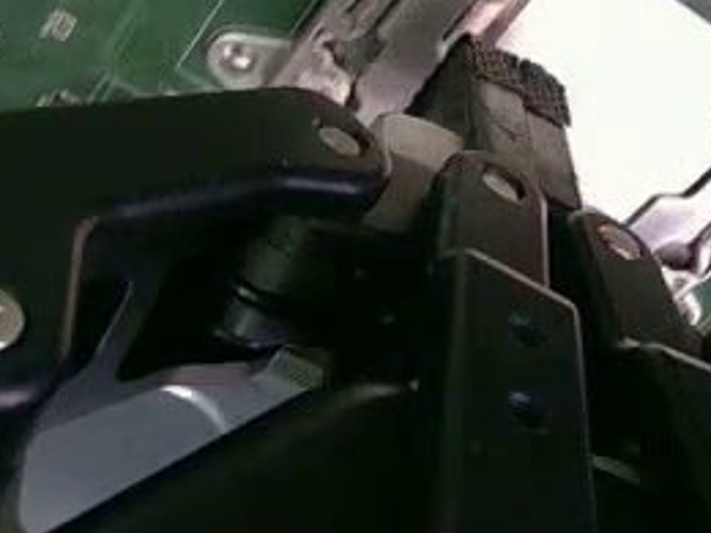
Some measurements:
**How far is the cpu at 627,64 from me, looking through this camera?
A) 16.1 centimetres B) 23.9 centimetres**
A

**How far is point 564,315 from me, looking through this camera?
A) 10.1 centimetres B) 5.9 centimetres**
A

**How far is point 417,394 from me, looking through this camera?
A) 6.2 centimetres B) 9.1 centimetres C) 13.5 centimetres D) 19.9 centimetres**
B

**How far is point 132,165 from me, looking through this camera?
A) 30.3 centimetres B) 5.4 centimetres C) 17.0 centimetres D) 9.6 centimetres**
D

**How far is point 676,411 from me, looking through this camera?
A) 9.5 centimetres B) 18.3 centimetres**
A

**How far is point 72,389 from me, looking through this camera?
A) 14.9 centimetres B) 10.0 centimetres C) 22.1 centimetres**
B

